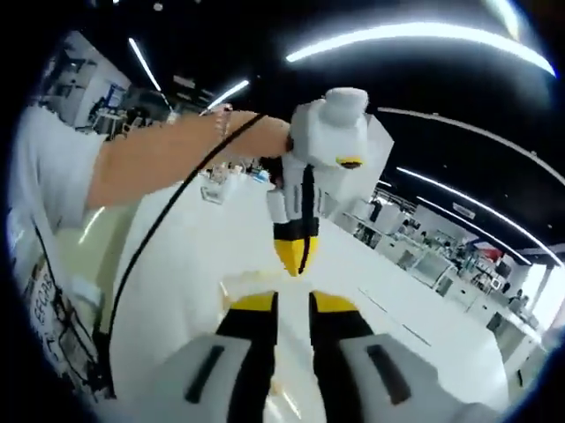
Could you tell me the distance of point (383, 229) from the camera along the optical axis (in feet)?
8.190

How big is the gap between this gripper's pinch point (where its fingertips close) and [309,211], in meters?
0.086

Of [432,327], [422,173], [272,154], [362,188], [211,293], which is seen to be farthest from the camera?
[422,173]

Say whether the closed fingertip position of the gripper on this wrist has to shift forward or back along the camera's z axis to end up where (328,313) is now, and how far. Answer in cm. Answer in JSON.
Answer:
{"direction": "back", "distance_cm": 4.6}

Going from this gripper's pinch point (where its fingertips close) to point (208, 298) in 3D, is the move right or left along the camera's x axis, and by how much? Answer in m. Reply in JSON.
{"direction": "left", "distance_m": 0.141}

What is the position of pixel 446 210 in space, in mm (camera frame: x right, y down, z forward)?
(4406, -69, 3998)

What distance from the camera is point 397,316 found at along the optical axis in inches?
15.57

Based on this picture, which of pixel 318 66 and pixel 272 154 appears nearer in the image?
pixel 272 154

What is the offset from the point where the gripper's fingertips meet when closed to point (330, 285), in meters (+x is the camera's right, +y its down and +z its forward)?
(0.086, 0.135, 0.321)

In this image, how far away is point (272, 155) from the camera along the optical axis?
0.182 metres

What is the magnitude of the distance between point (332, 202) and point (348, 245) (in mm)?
1164

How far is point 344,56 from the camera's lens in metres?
1.939

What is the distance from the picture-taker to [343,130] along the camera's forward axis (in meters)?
0.155

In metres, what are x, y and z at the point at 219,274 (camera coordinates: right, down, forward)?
(-0.136, 0.115, 0.310)

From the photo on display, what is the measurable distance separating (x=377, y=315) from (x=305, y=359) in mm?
264

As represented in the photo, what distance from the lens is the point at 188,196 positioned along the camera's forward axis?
0.575 m

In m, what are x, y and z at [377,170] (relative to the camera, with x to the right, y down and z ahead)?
(1.689, -0.844, 3.385)

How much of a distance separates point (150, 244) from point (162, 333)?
192mm

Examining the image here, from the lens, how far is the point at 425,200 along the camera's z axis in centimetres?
450.0

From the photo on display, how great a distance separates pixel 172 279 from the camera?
0.770 feet

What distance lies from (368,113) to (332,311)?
406.1cm

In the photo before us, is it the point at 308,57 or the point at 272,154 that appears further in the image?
the point at 308,57

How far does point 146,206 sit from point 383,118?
155.71 inches

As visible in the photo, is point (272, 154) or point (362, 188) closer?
point (272, 154)

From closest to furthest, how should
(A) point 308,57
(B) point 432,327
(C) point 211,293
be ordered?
(C) point 211,293 → (B) point 432,327 → (A) point 308,57

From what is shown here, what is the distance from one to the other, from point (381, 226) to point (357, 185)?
99.8 cm

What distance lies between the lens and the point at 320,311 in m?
0.084
